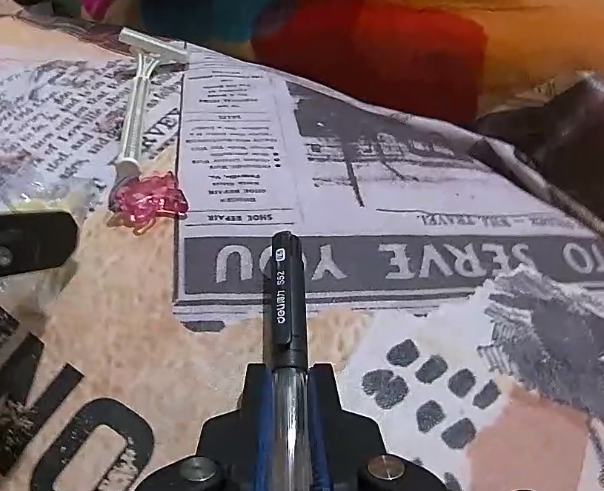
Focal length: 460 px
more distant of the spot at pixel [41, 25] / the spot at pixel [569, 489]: the spot at pixel [41, 25]
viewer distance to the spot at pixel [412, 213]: 17.6 cm
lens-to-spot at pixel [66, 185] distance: 17.3 cm
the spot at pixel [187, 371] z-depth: 12.7 cm
